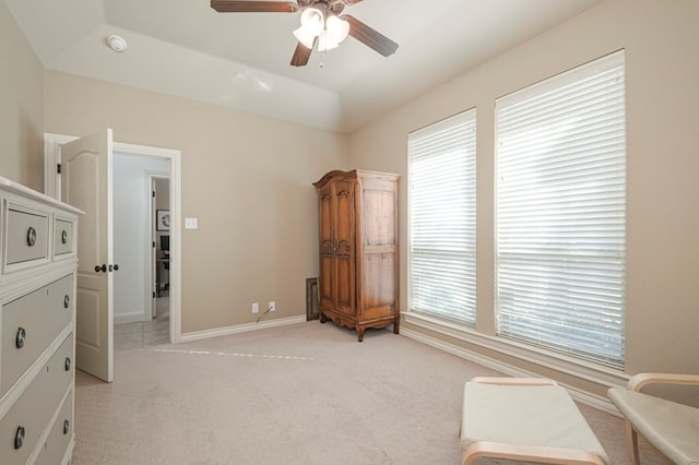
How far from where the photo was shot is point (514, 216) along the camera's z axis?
8.58 ft

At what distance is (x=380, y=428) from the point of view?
1.88m

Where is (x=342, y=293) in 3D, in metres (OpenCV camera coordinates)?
(-0.08, 0.71, 3.68)

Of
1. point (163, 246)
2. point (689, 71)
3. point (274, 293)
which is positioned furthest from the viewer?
point (163, 246)

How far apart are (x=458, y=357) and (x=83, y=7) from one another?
4.27 m

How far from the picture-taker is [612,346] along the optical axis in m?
2.08

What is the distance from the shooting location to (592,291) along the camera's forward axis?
7.10ft

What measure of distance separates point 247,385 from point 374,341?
57.5 inches

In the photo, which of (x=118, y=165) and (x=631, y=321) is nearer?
(x=631, y=321)

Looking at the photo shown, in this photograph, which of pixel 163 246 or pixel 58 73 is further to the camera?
pixel 163 246

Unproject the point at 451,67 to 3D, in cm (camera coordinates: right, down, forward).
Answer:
(96, -155, 296)

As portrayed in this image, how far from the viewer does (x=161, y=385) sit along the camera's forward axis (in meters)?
2.44

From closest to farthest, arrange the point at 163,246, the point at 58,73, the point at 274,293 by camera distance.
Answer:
the point at 58,73, the point at 274,293, the point at 163,246

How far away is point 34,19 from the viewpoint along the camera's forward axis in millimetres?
2303

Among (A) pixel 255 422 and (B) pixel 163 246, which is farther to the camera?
(B) pixel 163 246

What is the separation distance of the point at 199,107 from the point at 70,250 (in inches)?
103

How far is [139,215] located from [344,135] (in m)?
3.10

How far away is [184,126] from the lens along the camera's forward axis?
3.48m

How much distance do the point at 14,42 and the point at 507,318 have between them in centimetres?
426

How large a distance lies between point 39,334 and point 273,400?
1507 mm

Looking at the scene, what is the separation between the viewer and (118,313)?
4.27 metres

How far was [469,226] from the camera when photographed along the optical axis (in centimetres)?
300

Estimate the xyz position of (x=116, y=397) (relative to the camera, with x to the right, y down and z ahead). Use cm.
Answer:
(-166, 118, 225)
